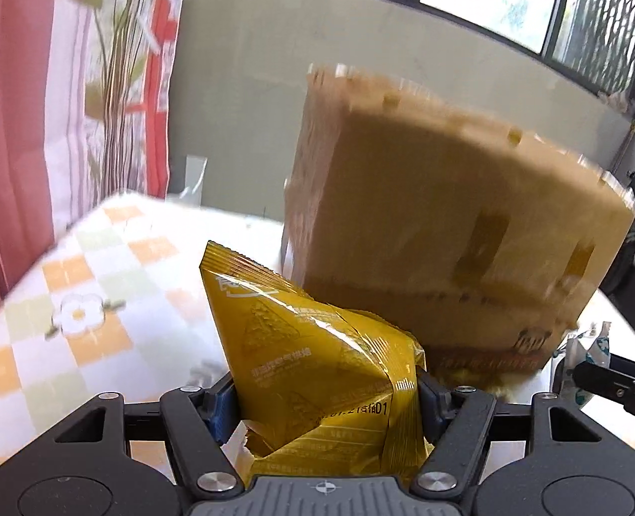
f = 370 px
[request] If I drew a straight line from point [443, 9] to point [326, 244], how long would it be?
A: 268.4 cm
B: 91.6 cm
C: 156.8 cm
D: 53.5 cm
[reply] C
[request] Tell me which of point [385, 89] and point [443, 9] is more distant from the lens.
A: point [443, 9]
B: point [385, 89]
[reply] A
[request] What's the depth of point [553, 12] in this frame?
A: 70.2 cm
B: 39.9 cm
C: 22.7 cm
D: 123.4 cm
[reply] D
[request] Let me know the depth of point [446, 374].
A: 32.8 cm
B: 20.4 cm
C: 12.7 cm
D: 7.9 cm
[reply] A
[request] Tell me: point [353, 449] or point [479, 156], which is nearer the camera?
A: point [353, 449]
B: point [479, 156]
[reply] A
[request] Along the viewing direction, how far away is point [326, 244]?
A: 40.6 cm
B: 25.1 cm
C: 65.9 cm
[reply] B
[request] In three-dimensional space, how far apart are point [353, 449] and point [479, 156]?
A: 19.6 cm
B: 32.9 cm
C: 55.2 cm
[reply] A
